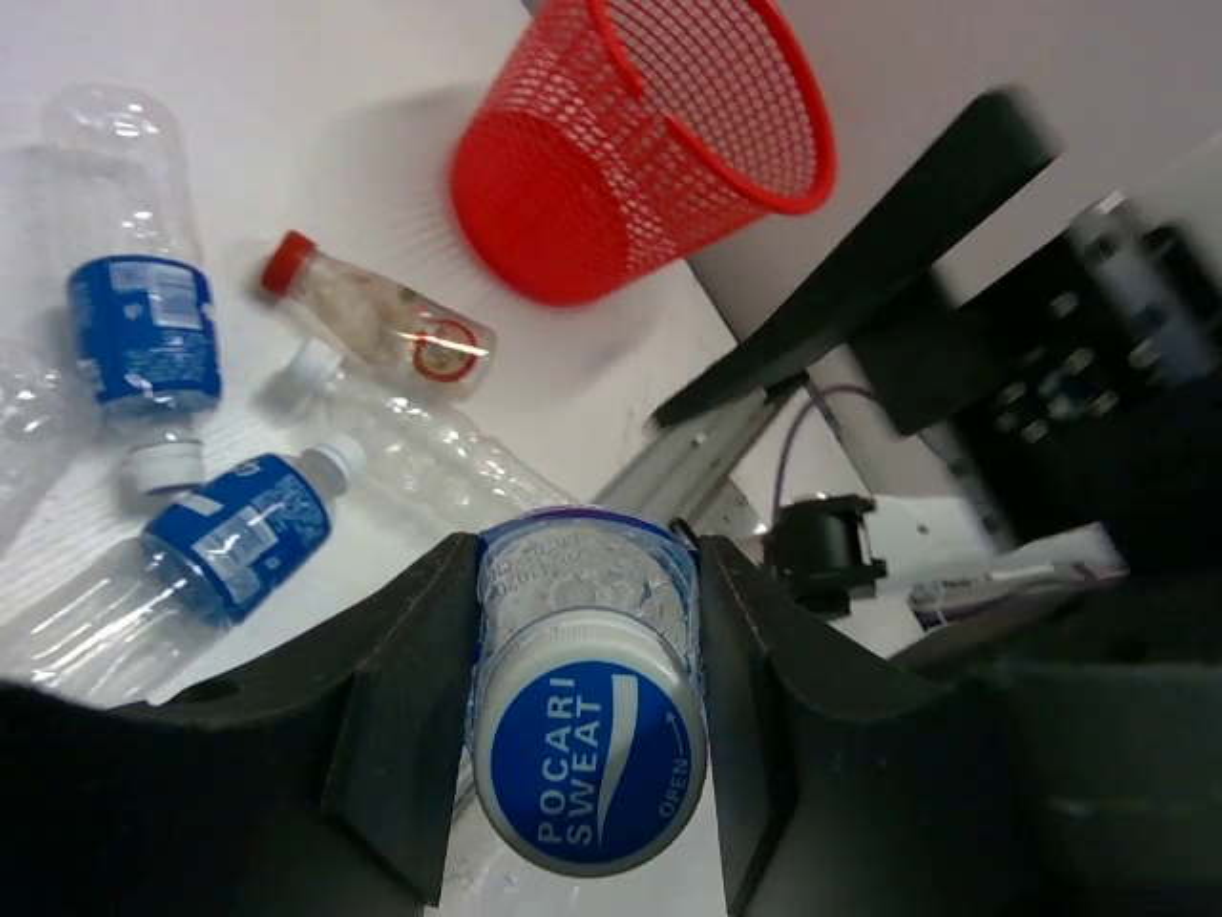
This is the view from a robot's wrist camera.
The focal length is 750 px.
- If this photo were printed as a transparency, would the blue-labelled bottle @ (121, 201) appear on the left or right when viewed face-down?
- Right
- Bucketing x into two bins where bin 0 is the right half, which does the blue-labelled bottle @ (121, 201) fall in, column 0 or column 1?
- Column 1
